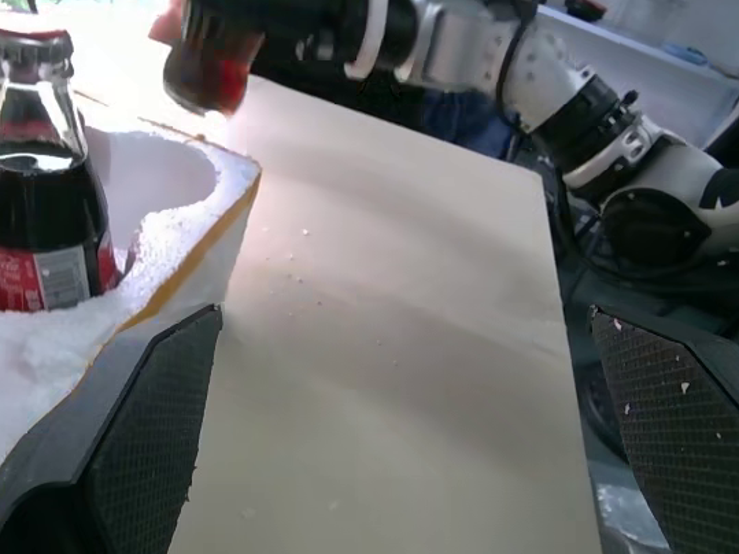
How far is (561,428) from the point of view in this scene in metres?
0.34

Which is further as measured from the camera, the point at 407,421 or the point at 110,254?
the point at 407,421

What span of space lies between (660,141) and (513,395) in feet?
0.68

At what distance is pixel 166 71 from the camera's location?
0.31 m

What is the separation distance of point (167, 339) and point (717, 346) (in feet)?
0.26

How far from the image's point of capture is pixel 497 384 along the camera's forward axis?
356 mm

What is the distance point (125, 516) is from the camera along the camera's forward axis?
0.06 metres

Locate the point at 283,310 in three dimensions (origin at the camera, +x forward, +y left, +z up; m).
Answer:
(0.349, 0.056, -0.022)

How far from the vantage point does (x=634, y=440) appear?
0.284 feet

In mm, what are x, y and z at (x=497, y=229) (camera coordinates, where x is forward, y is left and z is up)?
(528, -123, 46)

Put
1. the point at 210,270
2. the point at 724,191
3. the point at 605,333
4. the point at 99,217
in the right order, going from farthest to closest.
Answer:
the point at 724,191 → the point at 210,270 → the point at 99,217 → the point at 605,333

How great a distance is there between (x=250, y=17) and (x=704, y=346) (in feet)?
0.93

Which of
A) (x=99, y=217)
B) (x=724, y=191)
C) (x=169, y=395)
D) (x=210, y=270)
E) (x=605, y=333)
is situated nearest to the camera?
(x=169, y=395)

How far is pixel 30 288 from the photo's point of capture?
17.2cm

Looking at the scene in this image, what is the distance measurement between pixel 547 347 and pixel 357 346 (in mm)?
147

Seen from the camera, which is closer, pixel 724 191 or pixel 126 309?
pixel 126 309

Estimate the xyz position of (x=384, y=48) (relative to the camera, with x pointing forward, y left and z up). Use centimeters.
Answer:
(33.4, -0.9, 14.1)

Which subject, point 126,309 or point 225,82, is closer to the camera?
point 126,309

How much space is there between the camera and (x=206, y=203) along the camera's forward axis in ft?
0.82

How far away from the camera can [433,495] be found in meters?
0.28

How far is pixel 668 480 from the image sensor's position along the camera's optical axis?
0.08 m

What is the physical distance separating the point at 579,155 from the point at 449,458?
0.758ft

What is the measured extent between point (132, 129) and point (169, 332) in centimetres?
22.5
